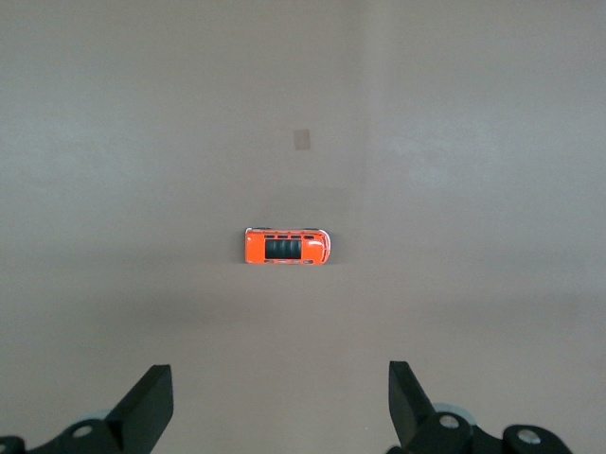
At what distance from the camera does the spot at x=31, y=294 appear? 55.3 centimetres, roughly.
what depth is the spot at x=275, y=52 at It's roughly 53.1 centimetres from the lens.
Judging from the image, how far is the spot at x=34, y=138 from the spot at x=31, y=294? 23.4 centimetres or so.
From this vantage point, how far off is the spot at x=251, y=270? It's roughly 56.4 centimetres from the lens.
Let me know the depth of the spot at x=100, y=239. It's 54.9 centimetres away.
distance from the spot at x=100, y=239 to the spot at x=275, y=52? Around 38.0 centimetres.
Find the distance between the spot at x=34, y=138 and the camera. Approximately 53.0 centimetres.
